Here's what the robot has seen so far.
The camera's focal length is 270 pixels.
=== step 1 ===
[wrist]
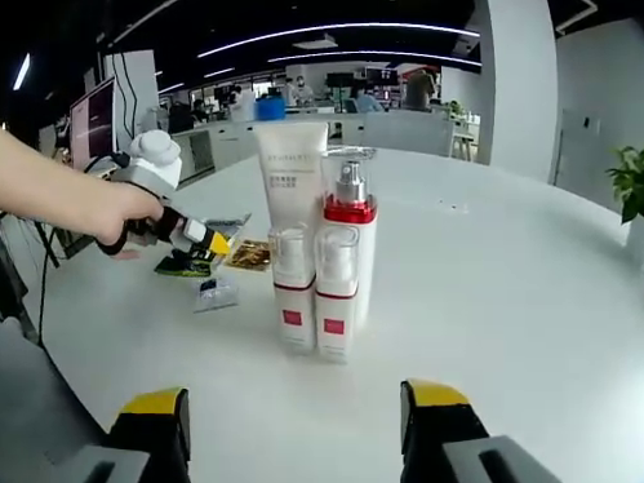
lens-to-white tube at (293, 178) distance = 20.7 cm
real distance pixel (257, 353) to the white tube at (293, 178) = 15.7 cm
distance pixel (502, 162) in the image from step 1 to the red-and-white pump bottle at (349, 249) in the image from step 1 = 270.7 cm
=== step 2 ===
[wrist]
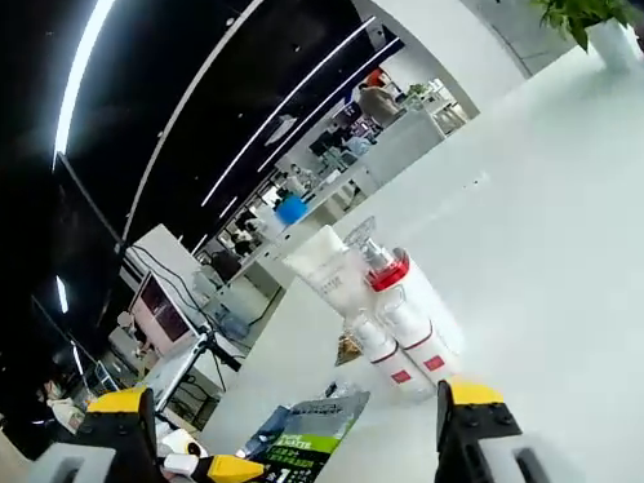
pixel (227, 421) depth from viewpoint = 44.7 cm
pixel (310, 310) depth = 64.3 cm
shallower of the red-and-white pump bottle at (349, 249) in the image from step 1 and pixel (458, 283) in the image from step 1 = the red-and-white pump bottle at (349, 249) in the image from step 1
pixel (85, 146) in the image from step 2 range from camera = 172.2 cm
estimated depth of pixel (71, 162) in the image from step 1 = 57.4 cm
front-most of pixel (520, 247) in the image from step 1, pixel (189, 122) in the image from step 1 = pixel (520, 247) in the image from step 1
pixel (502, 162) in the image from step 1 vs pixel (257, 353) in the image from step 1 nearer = pixel (257, 353) in the image from step 1
